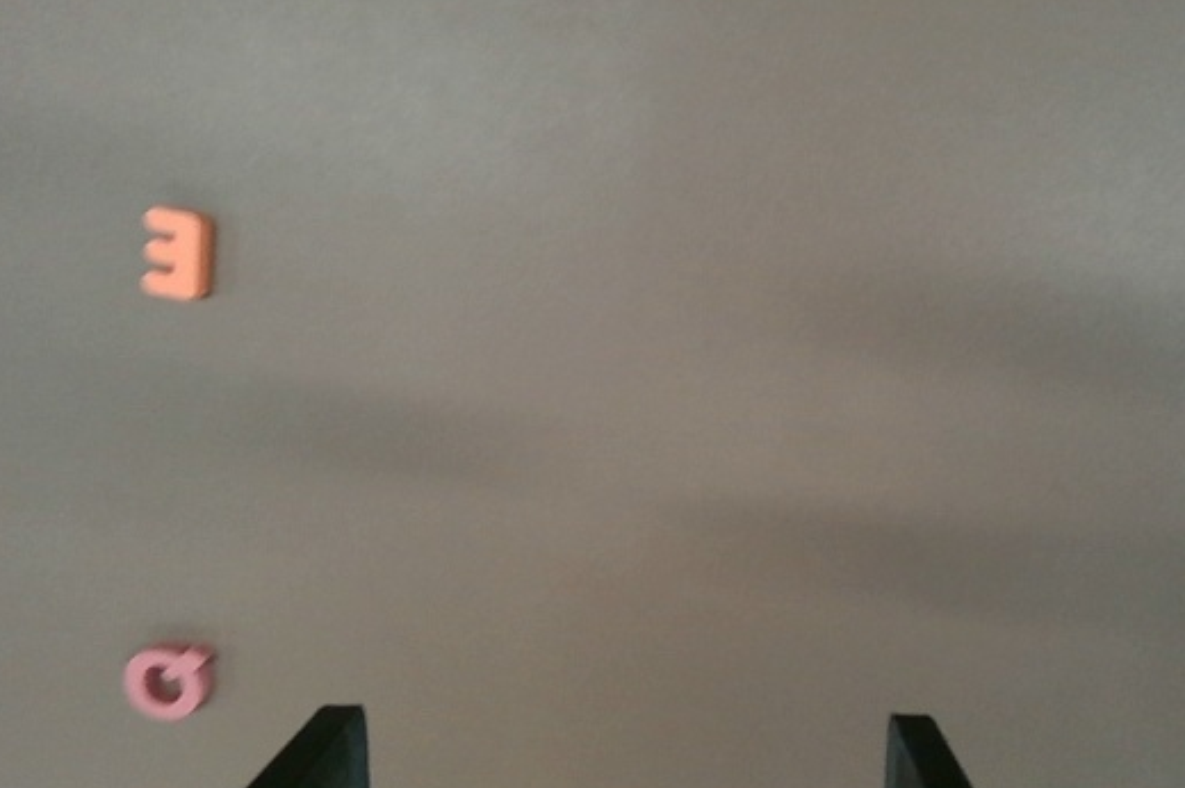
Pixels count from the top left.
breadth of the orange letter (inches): 1
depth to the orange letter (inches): 13
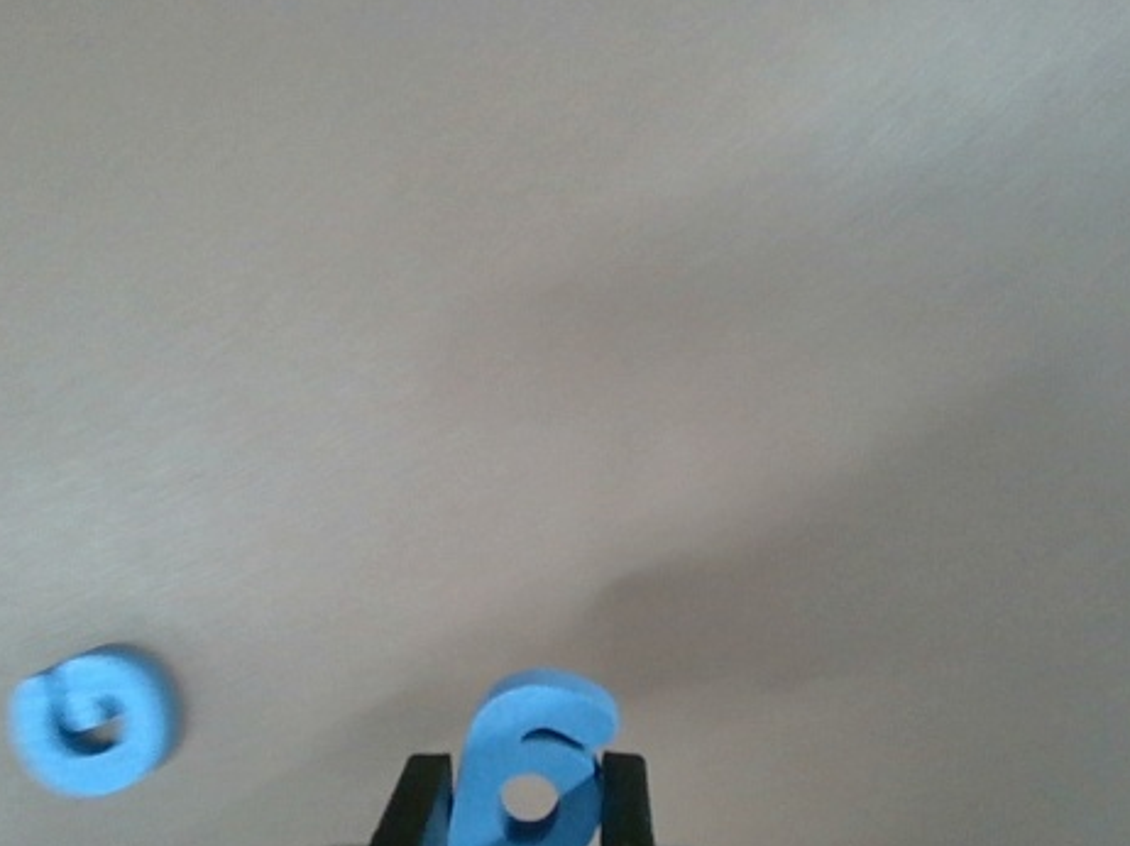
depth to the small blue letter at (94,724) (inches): 8
